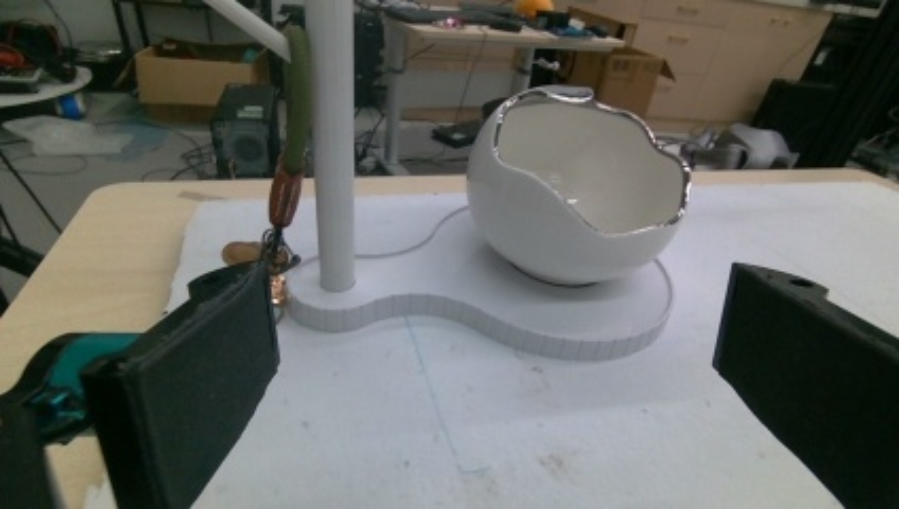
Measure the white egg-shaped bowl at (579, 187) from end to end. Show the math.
Physical size ≈ 12.5 cm
Endpoints: (477, 137), (668, 242)
Apparent size = sqrt((668 - 477)^2 + (242 - 137)^2) = 218 px
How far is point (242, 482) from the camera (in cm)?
18.1
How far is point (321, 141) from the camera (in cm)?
21.9
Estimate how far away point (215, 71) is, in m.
2.069
